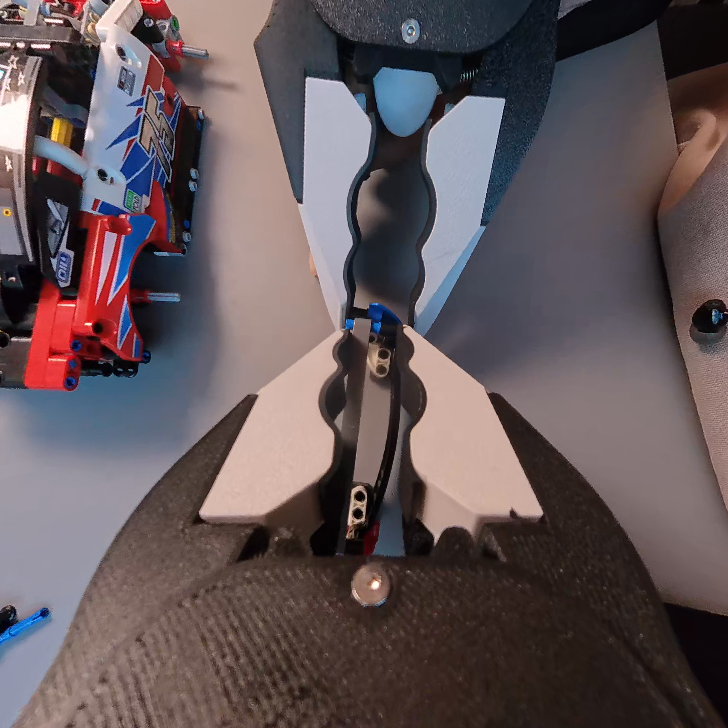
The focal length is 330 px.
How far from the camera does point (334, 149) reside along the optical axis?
0.398 ft

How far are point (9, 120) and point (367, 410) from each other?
19.0 centimetres

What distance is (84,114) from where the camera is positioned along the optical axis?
7.09 inches

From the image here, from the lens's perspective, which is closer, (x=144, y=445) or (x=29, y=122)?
(x=29, y=122)

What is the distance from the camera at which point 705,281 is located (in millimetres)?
160

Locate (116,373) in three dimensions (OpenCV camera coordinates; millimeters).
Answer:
(-123, 5, 168)

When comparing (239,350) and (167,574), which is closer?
(167,574)

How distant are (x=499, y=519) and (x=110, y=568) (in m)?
0.070

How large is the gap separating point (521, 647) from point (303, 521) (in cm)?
4.3

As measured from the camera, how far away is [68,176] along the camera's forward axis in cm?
15.4

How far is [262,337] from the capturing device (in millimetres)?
190

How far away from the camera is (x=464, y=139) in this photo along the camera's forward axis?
116mm

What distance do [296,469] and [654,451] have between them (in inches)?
8.12

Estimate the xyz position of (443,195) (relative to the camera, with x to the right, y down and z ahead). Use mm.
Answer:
(31, -65, 125)

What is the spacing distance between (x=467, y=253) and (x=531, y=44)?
66mm

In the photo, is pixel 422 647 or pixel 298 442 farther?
pixel 298 442

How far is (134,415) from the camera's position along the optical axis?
186mm

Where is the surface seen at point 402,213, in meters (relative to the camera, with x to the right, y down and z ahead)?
(0.024, -0.091, 0.197)

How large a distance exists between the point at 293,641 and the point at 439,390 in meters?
0.067

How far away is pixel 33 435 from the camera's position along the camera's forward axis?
18.5cm

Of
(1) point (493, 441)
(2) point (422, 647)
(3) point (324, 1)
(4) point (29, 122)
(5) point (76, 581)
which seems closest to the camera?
(2) point (422, 647)

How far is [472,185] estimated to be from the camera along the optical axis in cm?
12.3

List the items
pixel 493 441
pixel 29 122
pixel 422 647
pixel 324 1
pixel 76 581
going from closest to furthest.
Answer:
1. pixel 422 647
2. pixel 493 441
3. pixel 324 1
4. pixel 29 122
5. pixel 76 581
